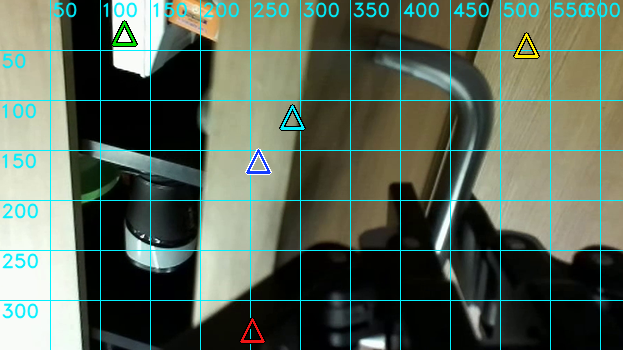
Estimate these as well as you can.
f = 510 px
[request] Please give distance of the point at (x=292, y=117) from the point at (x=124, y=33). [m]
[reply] 0.586m
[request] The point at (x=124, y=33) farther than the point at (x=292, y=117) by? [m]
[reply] 0.519m
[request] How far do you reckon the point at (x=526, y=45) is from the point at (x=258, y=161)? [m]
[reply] 0.451m
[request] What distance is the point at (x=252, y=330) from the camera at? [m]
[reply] 0.095m
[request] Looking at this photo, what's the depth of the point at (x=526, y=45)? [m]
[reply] 0.486m
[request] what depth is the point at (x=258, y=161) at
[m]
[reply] 0.114m
